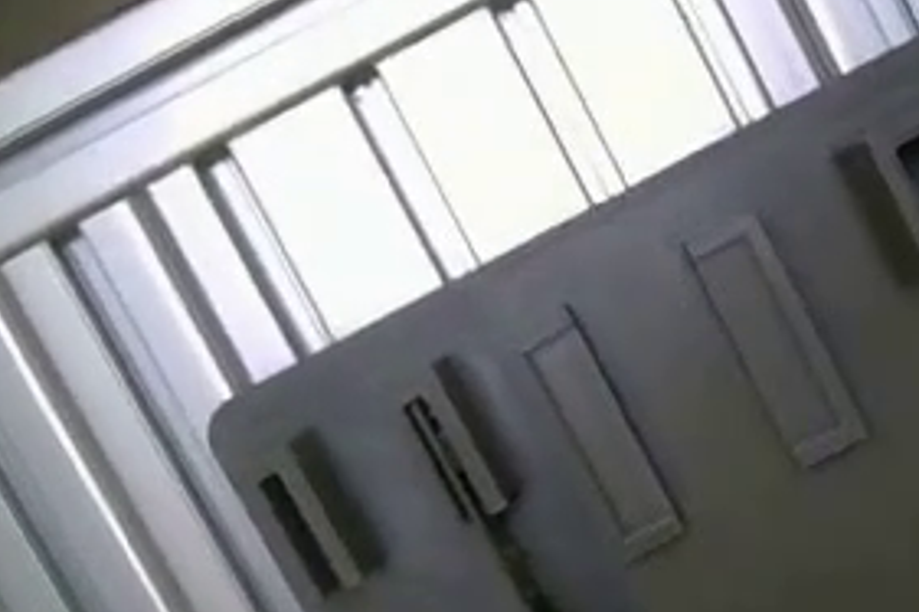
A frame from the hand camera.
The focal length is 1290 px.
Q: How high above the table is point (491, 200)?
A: Approximately 0.0 inches.
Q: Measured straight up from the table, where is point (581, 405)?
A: Approximately 0.7 inches.
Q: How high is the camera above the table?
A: Approximately 12.2 inches.
